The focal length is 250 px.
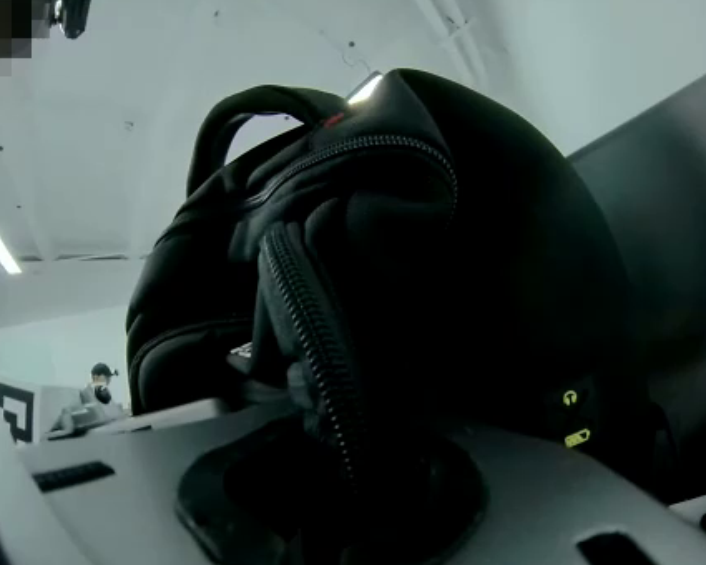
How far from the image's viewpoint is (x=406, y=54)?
6.391ft

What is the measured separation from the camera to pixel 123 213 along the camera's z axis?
257.7cm

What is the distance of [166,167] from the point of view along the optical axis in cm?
229.4

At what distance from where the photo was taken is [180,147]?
216.0 centimetres

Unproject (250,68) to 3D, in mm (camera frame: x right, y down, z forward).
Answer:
(-907, -1912, 1732)

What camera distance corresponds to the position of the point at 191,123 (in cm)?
198.5

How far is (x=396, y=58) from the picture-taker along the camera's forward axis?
6.563 feet

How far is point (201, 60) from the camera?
1.452 meters

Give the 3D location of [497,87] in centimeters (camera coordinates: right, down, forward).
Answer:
(155.2, -206.2, 205.7)

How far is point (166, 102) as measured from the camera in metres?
1.615

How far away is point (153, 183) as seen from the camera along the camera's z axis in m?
2.395
